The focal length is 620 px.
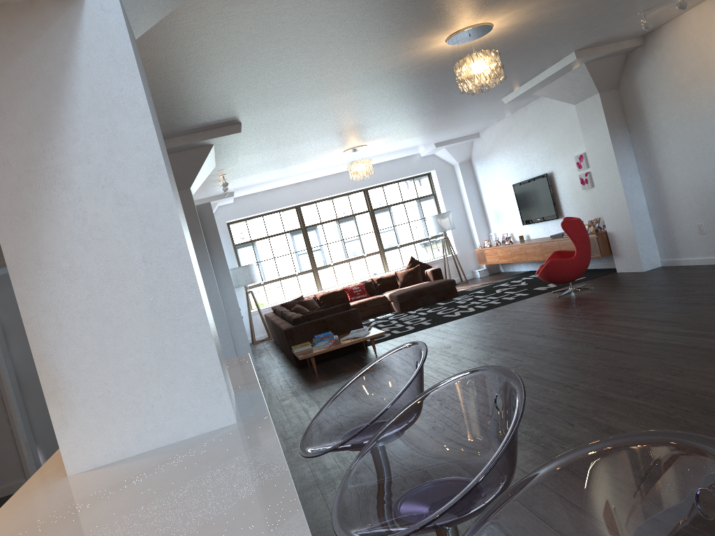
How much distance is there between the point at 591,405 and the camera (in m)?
3.96

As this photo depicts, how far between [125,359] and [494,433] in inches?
54.1

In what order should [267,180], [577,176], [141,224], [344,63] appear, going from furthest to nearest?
[267,180]
[577,176]
[344,63]
[141,224]

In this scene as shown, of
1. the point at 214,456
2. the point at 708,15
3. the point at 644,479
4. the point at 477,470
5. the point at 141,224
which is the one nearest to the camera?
the point at 644,479

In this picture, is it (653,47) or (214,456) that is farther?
(653,47)

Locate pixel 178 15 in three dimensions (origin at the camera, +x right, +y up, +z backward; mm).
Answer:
(-1017, 1433, -3515)

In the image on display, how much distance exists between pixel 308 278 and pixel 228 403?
11.2 m

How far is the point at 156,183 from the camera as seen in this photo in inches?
88.3

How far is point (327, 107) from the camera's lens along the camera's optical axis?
279 inches

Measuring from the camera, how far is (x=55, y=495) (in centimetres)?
197

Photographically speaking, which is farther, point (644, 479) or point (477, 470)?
point (477, 470)

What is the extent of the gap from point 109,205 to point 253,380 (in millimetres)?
1234

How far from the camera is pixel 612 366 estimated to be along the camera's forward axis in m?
4.66

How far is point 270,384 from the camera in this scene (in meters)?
7.61

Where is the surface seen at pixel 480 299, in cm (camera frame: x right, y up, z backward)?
(201, -51, -1018)

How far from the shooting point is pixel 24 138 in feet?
7.06

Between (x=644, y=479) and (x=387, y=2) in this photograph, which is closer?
(x=644, y=479)

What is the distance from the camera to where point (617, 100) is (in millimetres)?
8532

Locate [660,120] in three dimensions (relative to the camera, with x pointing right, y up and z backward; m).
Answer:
(3.88, 1.89, -7.94)

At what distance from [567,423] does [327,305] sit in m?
5.25

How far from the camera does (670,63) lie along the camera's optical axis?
7.53m

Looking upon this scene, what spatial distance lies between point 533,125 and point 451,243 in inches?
151

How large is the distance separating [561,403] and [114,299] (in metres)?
3.06
